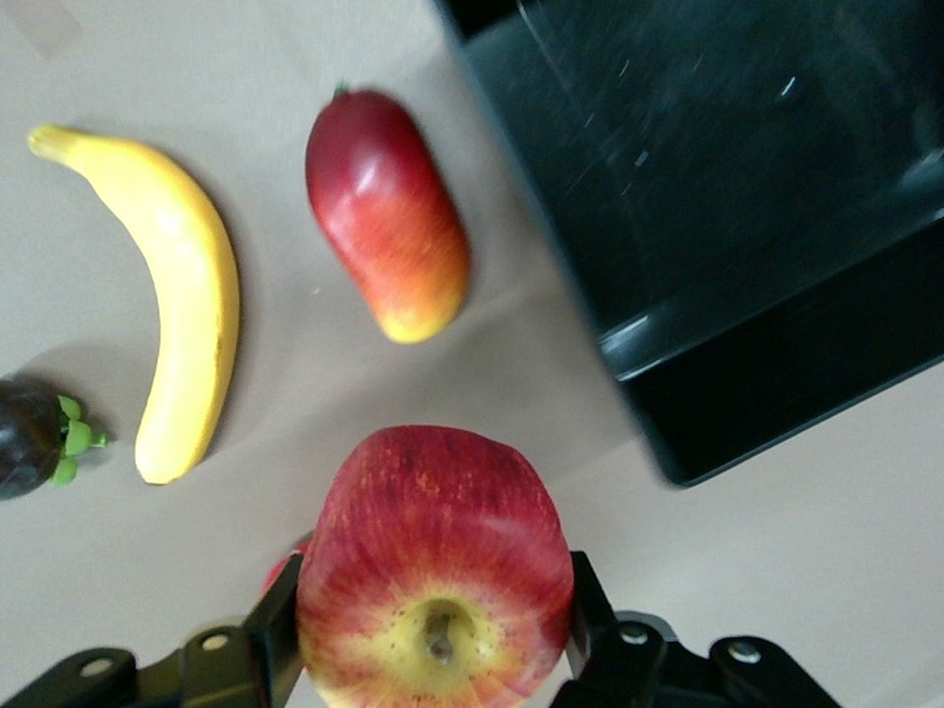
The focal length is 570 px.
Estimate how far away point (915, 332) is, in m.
0.273
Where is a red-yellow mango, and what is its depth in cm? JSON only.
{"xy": [387, 213], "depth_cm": 25.0}
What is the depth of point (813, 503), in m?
0.404
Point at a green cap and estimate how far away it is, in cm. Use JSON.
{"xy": [78, 438], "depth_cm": 30.9}
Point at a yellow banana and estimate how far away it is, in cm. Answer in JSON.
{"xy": [185, 345], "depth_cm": 28.5}
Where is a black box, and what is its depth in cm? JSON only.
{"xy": [708, 223], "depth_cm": 32.2}
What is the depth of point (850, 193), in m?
0.324
